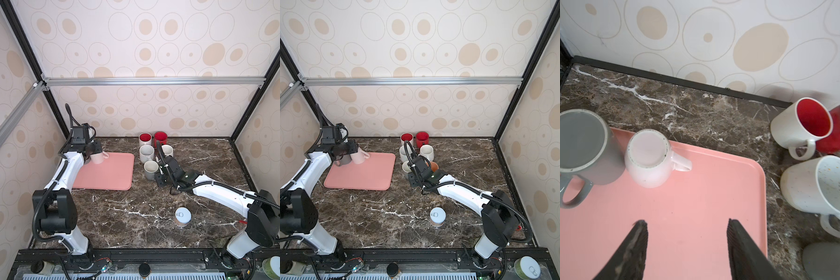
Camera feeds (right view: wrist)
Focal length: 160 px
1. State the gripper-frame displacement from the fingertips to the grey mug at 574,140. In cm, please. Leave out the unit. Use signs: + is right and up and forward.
[-13.4, 0.3, 10.9]
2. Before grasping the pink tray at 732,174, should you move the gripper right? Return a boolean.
true
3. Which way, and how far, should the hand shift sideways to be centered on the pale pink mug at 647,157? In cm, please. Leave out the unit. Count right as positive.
-5.1
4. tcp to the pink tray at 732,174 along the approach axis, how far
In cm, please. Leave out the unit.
19.8
